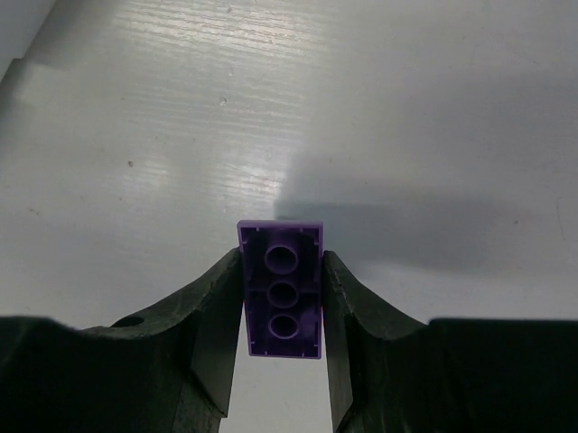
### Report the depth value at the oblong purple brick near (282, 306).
about 14.1 cm

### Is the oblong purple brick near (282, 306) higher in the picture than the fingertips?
no

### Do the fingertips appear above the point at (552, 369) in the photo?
yes

